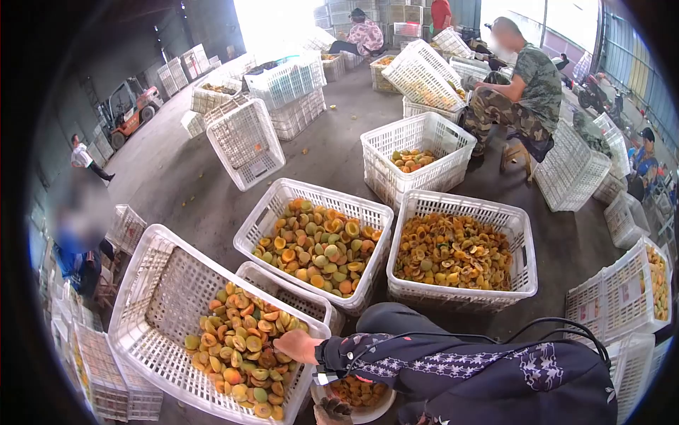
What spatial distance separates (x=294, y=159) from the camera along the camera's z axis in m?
1.418

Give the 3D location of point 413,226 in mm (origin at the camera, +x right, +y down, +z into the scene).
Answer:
(286, 55, 813)

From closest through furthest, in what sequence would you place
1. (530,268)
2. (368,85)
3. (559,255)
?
(530,268)
(559,255)
(368,85)

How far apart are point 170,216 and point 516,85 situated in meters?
2.425

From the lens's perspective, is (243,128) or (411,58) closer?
(411,58)

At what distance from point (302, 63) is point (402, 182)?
1.123 metres

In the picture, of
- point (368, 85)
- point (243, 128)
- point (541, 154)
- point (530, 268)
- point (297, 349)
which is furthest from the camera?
point (368, 85)

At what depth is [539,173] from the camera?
0.965 meters

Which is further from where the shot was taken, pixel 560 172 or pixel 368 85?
pixel 368 85

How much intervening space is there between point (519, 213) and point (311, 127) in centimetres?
152.9

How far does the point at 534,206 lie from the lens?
3.043 ft

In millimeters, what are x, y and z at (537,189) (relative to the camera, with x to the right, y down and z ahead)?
(1317, -169, 1001)

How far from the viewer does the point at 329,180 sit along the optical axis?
4.174 ft

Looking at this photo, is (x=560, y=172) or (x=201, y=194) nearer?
(x=560, y=172)

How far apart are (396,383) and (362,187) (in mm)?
1026

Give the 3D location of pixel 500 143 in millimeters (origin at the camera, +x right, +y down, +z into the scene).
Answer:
(1155, -522, 1209)

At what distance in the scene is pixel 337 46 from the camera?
2.249 meters

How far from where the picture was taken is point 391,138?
1.096 meters

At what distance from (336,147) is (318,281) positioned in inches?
37.99

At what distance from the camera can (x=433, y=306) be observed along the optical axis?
722mm

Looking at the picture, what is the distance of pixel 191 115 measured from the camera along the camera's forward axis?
77.36 inches

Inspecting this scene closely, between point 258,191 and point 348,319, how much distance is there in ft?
3.087

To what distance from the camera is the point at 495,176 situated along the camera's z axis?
3.718 feet
